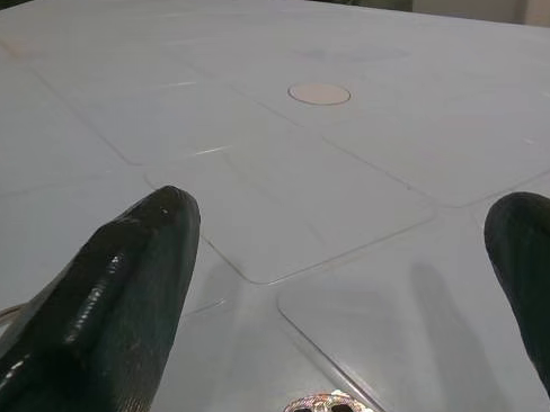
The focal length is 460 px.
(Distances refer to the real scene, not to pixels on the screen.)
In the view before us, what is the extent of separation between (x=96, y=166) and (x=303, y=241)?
118 mm

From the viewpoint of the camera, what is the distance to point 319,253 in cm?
18.8

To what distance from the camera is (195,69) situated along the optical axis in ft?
1.22

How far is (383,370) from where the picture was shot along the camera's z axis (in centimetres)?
14.3

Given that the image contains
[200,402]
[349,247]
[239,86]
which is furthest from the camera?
[239,86]

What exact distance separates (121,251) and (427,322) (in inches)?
4.80

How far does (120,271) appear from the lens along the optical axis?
0.07 meters

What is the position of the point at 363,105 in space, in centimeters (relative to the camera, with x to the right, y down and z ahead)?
(6.4, -7.3, 32.2)

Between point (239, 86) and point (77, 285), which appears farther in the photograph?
point (239, 86)

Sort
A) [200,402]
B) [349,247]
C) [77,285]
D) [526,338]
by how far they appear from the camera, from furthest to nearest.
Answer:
[349,247] → [200,402] → [526,338] → [77,285]

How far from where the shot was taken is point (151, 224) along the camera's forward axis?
0.08m

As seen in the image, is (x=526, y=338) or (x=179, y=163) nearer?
(x=526, y=338)

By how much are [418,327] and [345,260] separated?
0.04 metres

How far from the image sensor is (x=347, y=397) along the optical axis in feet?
0.44

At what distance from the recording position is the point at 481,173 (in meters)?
0.25

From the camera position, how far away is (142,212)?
3.29 inches

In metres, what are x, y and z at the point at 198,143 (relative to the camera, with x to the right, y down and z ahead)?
(-0.043, -0.036, 0.262)

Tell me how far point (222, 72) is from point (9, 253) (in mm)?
232

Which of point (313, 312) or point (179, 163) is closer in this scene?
point (313, 312)

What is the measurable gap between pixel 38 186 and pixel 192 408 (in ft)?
0.46

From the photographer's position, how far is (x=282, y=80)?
0.36 m

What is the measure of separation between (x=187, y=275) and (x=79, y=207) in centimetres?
13.0

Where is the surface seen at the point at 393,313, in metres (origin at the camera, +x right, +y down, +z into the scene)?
(0.043, 0.038, 0.162)
